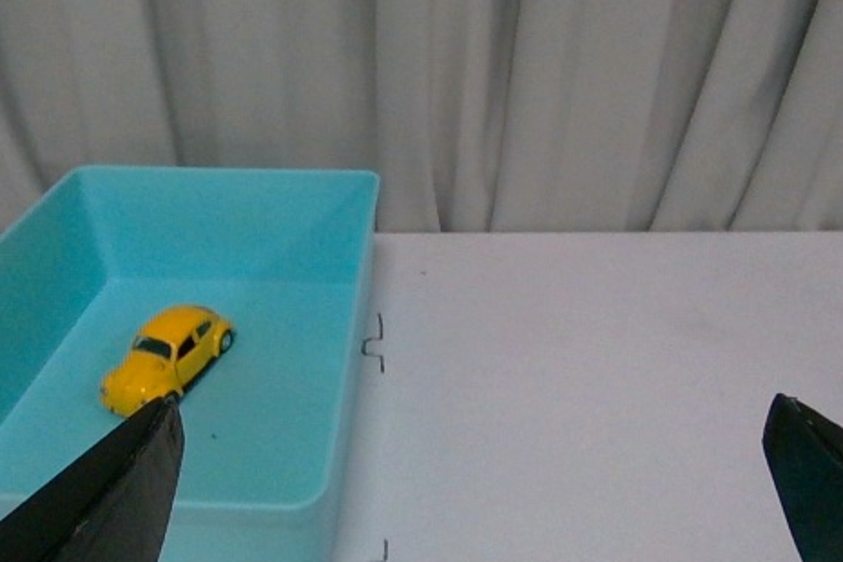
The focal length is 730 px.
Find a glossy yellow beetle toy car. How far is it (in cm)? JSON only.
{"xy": [182, 339], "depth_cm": 45.7}
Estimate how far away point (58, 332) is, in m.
0.518
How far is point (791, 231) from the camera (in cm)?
70.0
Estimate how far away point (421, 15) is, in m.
0.530
